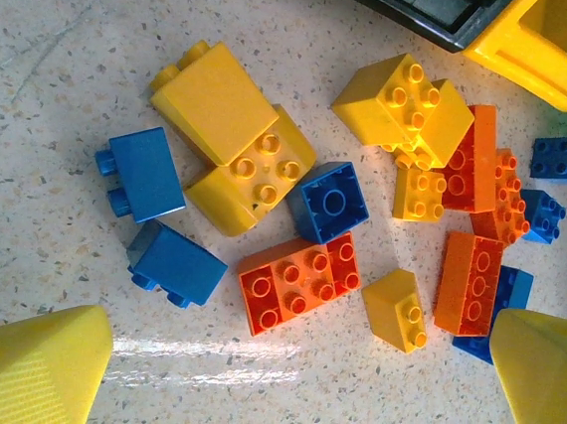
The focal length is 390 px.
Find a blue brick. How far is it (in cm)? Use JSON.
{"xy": [165, 259], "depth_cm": 14.5}
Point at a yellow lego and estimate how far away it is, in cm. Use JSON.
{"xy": [392, 302], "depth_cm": 20.8}
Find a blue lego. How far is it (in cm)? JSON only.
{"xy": [138, 156], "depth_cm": 13.9}
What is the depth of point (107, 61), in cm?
16.0
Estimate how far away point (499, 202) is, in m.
0.26
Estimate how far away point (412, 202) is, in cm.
23.0
